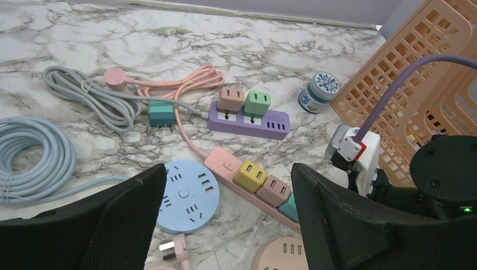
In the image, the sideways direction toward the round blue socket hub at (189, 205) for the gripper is left.
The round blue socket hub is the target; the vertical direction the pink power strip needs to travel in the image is down.
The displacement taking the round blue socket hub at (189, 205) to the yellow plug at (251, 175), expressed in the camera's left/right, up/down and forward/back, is 8.9 cm right, 4.3 cm up and 0.1 cm forward.
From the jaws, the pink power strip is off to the left as seen in the photo.
